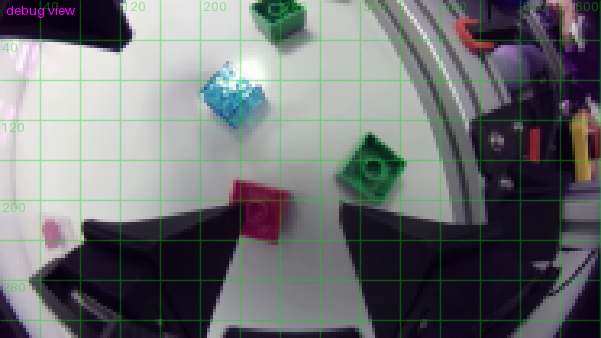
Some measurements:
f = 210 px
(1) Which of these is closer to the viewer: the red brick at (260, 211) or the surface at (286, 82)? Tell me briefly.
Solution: the red brick at (260, 211)
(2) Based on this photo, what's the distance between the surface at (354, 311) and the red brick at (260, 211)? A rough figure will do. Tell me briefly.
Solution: 11 centimeters or so.
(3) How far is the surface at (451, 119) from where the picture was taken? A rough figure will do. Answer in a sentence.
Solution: The camera is 11 centimeters from the surface at (451, 119).
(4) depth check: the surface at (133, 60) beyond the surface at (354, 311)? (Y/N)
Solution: Y.
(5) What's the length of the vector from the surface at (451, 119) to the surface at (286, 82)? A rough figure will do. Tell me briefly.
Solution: About 12 centimeters.
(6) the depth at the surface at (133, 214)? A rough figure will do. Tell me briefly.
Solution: 14 centimeters or so.
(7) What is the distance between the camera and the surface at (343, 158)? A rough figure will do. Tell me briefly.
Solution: Depth: 14 centimeters.
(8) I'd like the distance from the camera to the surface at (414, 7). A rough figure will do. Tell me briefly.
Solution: Approximately 11 centimeters.
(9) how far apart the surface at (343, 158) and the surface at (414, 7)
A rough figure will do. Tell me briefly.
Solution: 13 centimeters or so.
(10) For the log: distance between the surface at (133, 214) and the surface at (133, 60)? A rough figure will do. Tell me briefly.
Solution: Roughly 15 centimeters in a straight line.
